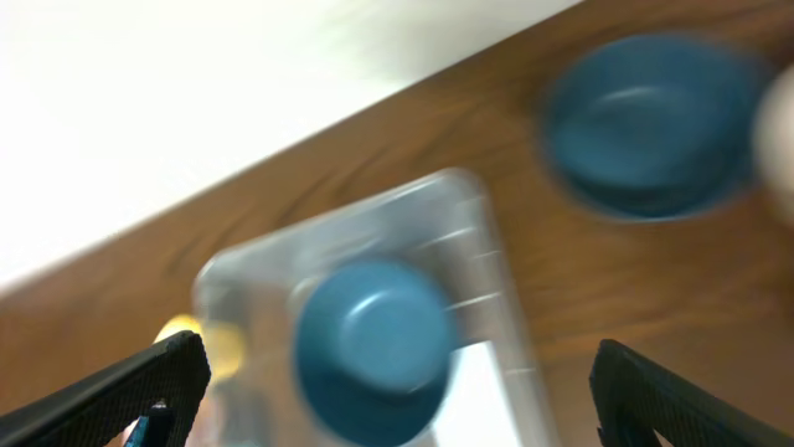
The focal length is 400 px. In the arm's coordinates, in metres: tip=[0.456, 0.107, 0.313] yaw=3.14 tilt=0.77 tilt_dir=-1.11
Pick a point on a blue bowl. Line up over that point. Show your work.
Blue bowl: at (376, 339)
Where the gripper would land: (529, 335)
Gap right in the image: about -0.144 m
Gap up in the image: about -0.005 m
Image right, in the arm's axes = (cos(yaw), sin(yaw)) = (cos(3.14), sin(3.14)) = (-1.000, 0.002)
Image up, in the arm's axes = (-sin(yaw), cos(yaw)) = (-0.002, -1.000)
Move = gap right * image right + gap up * image up = -0.144 * (-1.000, 0.002) + (-0.005) * (-0.002, -1.000) = (0.144, 0.005) m
Goal = tip + move = (0.456, 0.107) + (0.144, 0.005) = (0.600, 0.112) m
Length of the move = sqrt(0.144^2 + 0.005^2) = 0.144 m
Lined up before moving (within 0.02 m)? 0.144 >= 0.02, so no
